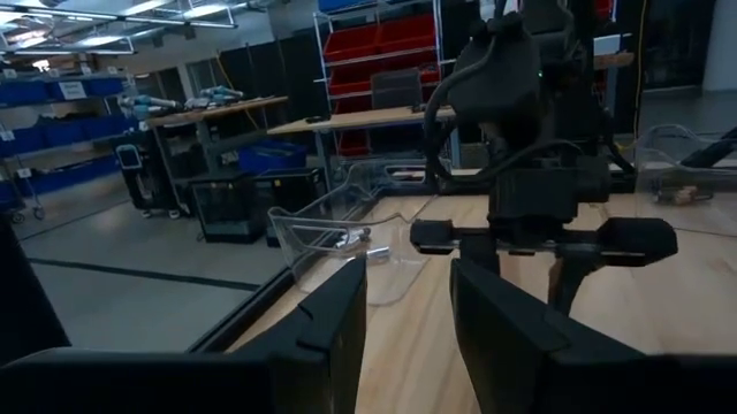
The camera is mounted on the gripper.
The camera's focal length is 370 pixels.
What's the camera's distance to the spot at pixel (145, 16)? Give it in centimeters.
500.9 centimeters
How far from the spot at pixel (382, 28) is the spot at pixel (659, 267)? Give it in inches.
146.1 inches
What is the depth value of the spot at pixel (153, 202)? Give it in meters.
3.844 meters
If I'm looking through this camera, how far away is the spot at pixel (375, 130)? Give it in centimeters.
357.0 centimeters
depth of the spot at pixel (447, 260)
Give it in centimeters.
49.1 centimeters
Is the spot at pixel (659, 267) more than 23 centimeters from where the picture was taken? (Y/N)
Y
